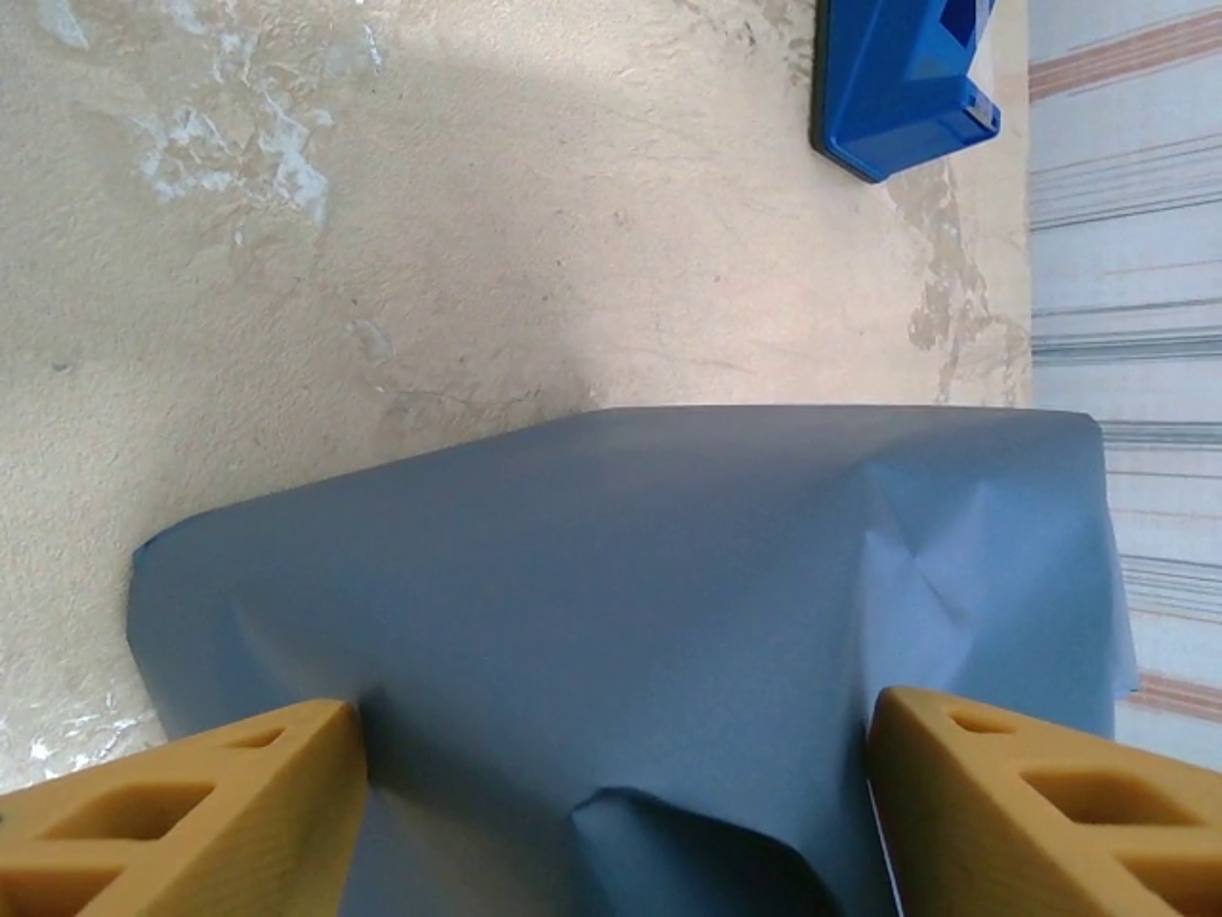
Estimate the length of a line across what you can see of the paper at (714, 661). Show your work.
True size ≈ 20.1 cm
Edges: (136, 661), (1135, 661)
Apparent size = 1135 - 136 = 999 px
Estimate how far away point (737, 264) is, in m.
0.315
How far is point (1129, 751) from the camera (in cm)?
7.2
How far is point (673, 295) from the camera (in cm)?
28.7
